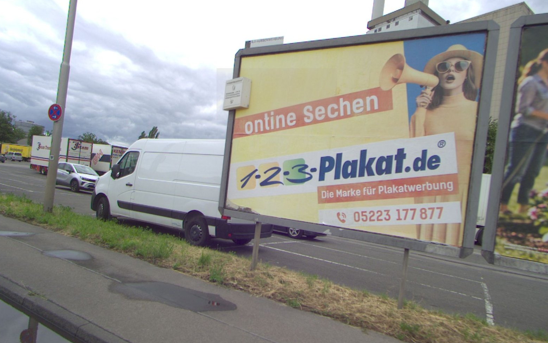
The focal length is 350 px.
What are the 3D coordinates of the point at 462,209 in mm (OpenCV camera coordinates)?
(2288, 444, 4282)

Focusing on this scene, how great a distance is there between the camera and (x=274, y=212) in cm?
549

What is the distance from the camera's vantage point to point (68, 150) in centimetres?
3408

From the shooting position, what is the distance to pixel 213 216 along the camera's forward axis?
7.50 m

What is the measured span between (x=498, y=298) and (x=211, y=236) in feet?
20.2

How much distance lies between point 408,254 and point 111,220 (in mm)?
7002

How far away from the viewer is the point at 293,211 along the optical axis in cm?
532

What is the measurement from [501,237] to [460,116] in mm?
1467

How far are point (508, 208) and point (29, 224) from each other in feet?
28.2

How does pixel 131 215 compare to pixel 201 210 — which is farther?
pixel 131 215

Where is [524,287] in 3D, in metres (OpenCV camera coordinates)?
(6.74, 3.00, 9.43)

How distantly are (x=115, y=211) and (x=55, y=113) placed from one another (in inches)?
109

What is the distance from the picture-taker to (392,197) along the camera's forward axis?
469 cm

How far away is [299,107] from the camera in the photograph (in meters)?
5.44

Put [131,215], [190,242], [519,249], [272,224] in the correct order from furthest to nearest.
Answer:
[131,215]
[190,242]
[272,224]
[519,249]

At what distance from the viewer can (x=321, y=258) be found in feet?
28.8

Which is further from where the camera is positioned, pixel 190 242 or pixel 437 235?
pixel 190 242

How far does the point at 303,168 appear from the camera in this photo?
5.31m

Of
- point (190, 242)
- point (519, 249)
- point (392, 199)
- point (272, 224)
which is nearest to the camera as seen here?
point (519, 249)

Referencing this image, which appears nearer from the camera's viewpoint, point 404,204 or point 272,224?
point 404,204

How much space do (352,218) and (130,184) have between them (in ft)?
20.9

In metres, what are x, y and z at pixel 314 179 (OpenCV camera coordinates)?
(0.61, 0.12, 5.22)

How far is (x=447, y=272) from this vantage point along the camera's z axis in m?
9.91
